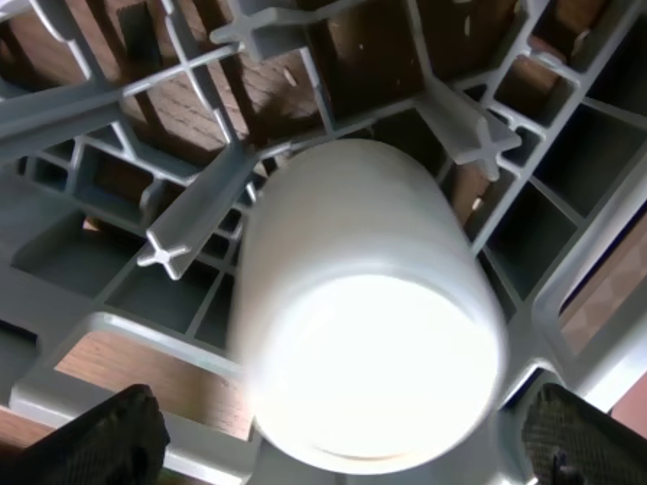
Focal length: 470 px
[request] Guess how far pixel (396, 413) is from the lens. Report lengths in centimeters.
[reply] approximately 11.3 cm
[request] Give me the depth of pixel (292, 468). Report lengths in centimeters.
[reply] approximately 13.9 cm
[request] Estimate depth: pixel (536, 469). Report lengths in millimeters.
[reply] approximately 91 mm
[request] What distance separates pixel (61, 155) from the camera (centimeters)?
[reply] approximately 18.1 cm
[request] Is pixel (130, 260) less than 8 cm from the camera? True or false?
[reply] false
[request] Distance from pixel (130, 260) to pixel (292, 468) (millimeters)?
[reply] approximately 96 mm
